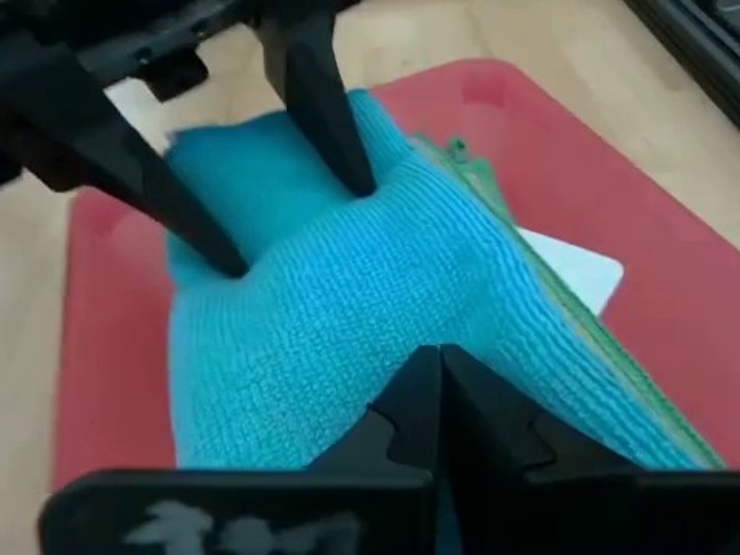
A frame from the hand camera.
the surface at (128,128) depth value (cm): 14.4
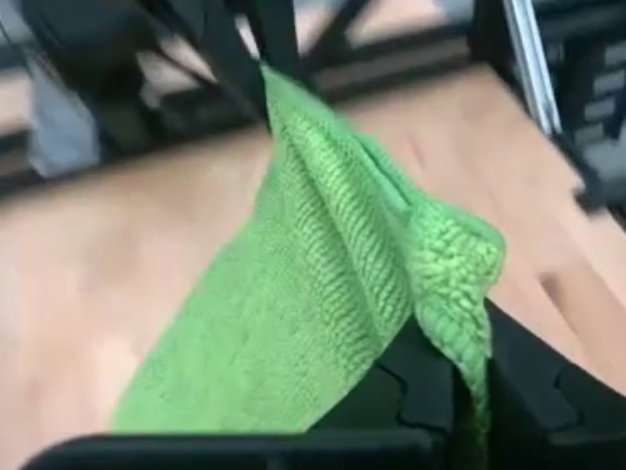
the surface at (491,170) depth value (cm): 47.2
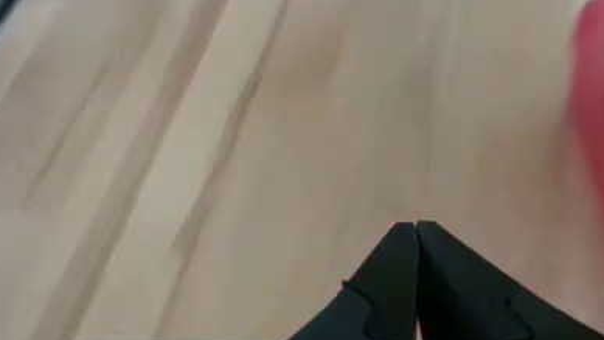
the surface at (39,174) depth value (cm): 33.7
